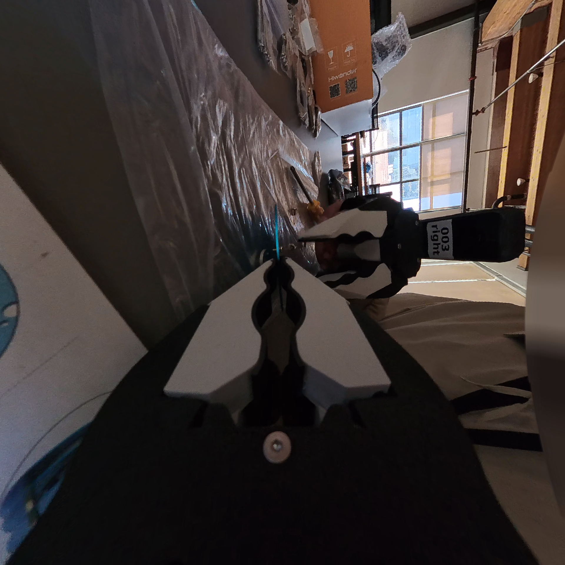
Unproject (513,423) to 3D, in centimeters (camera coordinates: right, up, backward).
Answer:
(24.1, -14.8, -24.8)

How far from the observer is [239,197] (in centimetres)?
15.4

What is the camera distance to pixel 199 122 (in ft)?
0.394

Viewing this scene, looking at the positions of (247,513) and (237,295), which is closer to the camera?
(247,513)

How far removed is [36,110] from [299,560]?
11.3 centimetres

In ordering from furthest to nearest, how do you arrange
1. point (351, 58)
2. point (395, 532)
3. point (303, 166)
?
point (351, 58) > point (303, 166) > point (395, 532)

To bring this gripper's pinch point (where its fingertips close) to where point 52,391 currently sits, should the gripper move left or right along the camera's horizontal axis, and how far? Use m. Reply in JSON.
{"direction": "left", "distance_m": 0.061}

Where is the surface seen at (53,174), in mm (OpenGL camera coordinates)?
(-62, 29, -65)

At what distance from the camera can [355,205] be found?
227 mm

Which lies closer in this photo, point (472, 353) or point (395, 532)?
point (395, 532)

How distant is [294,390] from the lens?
21.2cm

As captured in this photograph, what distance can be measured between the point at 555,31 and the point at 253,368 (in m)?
5.773

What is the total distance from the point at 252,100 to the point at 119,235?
0.511ft

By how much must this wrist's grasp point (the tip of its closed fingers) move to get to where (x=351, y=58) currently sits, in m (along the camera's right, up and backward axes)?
(0.099, 0.309, -0.190)

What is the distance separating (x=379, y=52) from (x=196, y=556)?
727 mm

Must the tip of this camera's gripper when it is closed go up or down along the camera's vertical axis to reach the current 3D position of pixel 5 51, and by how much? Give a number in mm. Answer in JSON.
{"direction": "up", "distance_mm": 41}

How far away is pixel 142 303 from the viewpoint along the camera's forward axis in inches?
3.48

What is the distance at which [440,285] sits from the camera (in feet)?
13.191

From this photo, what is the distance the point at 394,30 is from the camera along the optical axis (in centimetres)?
47.6

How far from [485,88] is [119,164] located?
7.125m

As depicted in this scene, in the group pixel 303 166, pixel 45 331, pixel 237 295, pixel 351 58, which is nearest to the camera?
pixel 45 331

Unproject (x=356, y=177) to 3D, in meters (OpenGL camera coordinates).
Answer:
(0.716, 1.025, -2.302)

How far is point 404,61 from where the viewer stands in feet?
16.102

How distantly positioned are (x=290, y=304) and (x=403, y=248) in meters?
0.186

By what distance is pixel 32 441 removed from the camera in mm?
59

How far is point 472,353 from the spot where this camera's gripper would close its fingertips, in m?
0.303

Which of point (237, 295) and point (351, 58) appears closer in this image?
point (237, 295)
